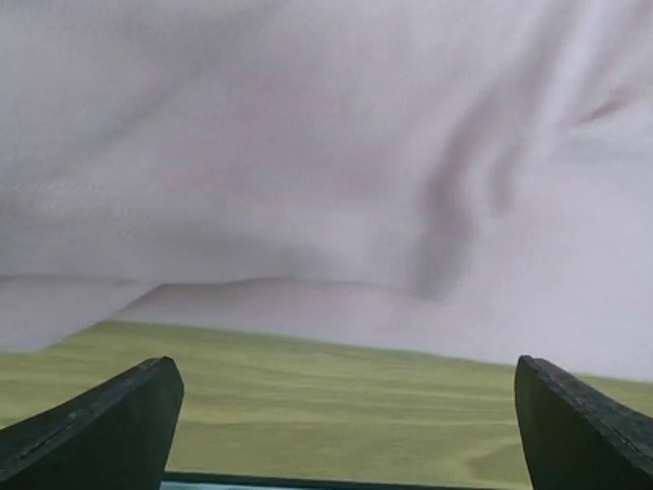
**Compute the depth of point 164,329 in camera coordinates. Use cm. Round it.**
Approx. 21 cm

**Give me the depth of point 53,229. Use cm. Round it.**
Approx. 19 cm

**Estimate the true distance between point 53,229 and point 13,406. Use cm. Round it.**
Approx. 6 cm

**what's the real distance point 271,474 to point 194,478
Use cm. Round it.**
Approx. 3 cm

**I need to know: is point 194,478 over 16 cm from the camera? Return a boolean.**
True

